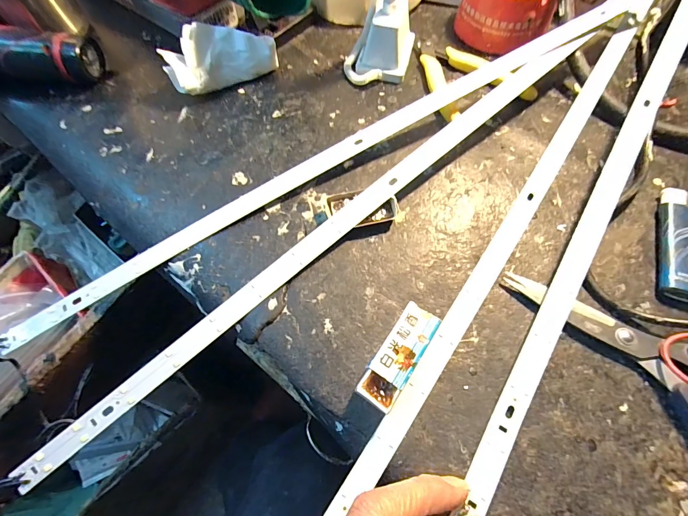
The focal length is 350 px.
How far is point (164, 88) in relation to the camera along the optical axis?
31.8 centimetres

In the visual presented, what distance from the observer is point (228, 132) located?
292 mm

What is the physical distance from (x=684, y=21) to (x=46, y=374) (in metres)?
0.596

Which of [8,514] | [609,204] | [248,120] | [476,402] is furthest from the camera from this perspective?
[8,514]

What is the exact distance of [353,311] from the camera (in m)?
0.222

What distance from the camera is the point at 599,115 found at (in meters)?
0.289

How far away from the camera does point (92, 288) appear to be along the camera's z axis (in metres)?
0.250

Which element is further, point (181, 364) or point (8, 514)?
point (8, 514)

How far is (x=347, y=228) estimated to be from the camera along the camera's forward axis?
0.780ft

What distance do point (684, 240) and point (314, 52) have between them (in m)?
0.334

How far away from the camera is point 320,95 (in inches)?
12.16

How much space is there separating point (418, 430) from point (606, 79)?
12.16 inches

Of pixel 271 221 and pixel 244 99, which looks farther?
pixel 244 99

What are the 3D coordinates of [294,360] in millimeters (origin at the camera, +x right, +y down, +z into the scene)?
(-31, 64, 214)

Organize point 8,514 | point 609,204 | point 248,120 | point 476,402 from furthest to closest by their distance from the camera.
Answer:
point 8,514 > point 248,120 > point 609,204 > point 476,402

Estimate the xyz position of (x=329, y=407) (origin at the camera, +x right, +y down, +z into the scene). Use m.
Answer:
(-0.009, 0.088, 0.203)

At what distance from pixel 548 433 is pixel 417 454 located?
0.241 ft

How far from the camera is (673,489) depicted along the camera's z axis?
179 mm

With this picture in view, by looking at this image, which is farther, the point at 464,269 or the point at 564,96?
the point at 564,96

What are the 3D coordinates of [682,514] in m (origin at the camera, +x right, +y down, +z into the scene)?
(0.169, 0.129, 0.173)

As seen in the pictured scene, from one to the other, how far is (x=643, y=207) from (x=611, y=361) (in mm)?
125

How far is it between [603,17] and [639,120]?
11.5 cm

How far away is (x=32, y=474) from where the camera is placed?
8.05 inches
